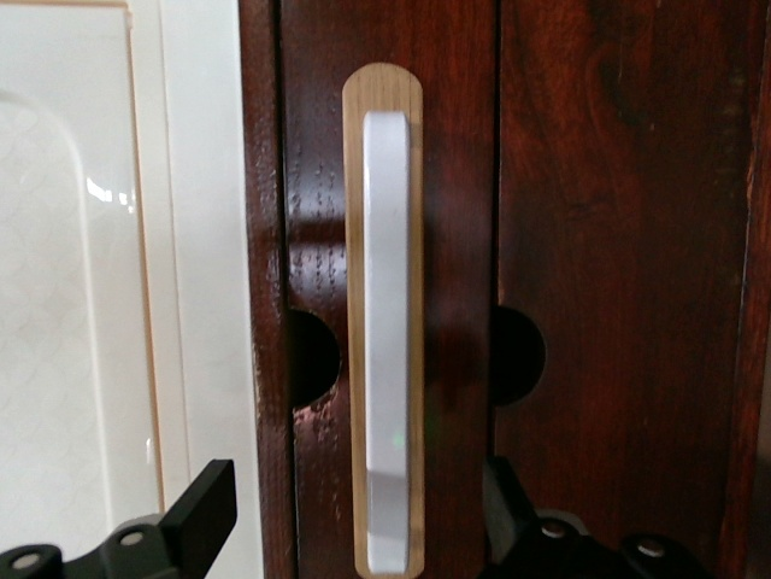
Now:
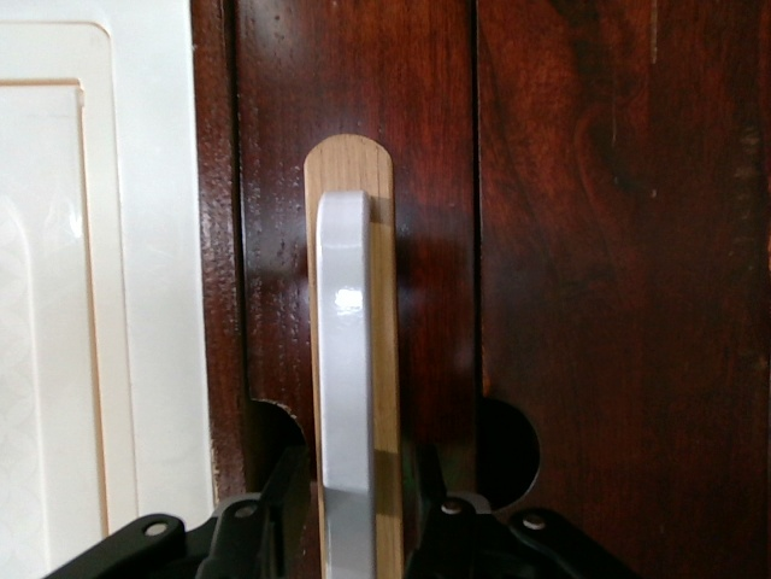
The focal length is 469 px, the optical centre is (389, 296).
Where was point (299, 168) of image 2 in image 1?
[337, 94]
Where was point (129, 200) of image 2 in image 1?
[177, 121]
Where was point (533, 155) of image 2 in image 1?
[548, 88]
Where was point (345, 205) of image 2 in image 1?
[388, 122]
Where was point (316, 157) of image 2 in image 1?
[353, 84]
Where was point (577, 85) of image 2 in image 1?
[590, 24]
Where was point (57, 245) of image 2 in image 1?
[107, 163]
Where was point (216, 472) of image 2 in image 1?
[257, 373]
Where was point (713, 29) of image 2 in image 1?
out of view
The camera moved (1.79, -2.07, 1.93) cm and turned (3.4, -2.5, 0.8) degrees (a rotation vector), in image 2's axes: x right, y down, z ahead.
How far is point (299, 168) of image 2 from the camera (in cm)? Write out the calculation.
Same point in image 1: (337, 94)
Lens distortion: small
Corrected for the turn = (337, 94) rotated by (-3.4, 2.5, -0.8) degrees = (356, 128)
Shift in x = 356 - 299 = 57 px
Pixels from centre = 356 - 389 = -33 px
Depth = (focal length · move right - pixels from centre · move ahead) / shift = (469 · 1.79 - (-33) · 1.93) / 57 = (839.51 - (-63.69)) / 57 = 903.2 / 57 = 15.8 cm
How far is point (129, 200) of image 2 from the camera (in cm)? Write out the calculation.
Same point in image 1: (177, 121)
Lens distortion: small
Corrected for the turn = (177, 121) rotated by (-3.4, 2.5, -0.8) degrees = (203, 158)
Shift in x = 203 - 129 = 74 px
Pixels from centre = 203 - 389 = -186 px
Depth = (focal length · move right - pixels from centre · move ahead) / shift = (469 · 1.79 - (-186) · 1.93) / 74 = (839.51 - (-358.98)) / 74 = 1198.49 / 74 = 16.2 cm
